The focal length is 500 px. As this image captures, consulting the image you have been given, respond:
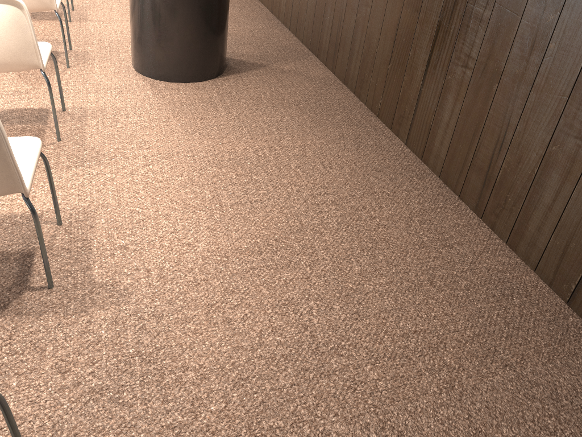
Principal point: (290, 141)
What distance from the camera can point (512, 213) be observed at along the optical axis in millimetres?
2646

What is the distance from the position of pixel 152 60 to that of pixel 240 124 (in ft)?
3.28

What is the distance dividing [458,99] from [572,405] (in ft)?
5.49

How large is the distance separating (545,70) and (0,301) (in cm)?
260

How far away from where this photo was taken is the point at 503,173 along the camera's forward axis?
2686mm

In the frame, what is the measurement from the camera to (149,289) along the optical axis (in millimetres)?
2136

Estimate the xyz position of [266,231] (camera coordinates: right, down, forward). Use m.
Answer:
(-0.12, 0.46, 2.56)

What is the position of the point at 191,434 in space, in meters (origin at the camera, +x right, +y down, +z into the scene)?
(-0.32, 0.96, 1.63)

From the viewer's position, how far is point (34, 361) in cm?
179

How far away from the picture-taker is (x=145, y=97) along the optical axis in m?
3.73

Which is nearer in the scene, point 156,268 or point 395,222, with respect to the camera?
point 156,268

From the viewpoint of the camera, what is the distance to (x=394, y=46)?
3619mm

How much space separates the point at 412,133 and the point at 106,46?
9.34ft

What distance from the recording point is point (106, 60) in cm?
425

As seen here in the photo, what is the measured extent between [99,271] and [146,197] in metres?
0.57

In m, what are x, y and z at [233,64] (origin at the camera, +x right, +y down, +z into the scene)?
(-0.52, -0.70, 4.53)

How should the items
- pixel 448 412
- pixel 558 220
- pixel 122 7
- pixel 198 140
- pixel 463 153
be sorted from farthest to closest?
pixel 122 7, pixel 198 140, pixel 463 153, pixel 558 220, pixel 448 412

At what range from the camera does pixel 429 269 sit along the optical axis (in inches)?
96.6

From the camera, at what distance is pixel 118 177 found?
2.81m

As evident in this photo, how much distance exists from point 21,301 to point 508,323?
207cm

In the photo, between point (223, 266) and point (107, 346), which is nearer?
point (107, 346)

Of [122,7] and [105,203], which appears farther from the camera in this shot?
[122,7]

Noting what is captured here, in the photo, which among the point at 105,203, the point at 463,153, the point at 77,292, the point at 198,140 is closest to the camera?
the point at 77,292
